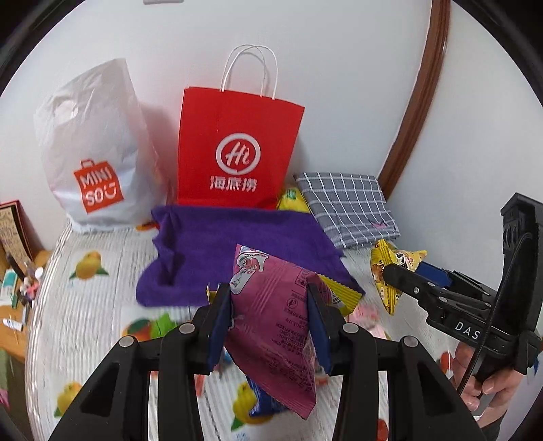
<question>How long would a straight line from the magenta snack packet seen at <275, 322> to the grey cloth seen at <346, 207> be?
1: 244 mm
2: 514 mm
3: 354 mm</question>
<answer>2: 514 mm</answer>
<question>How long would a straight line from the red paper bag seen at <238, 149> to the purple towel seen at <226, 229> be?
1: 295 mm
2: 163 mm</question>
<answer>2: 163 mm</answer>
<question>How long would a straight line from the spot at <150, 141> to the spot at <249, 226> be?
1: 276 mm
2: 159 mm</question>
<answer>1: 276 mm</answer>
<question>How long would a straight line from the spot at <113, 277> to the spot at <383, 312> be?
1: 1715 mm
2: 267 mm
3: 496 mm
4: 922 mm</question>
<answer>3: 496 mm</answer>
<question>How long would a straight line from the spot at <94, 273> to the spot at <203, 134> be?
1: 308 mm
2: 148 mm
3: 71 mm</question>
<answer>1: 308 mm</answer>
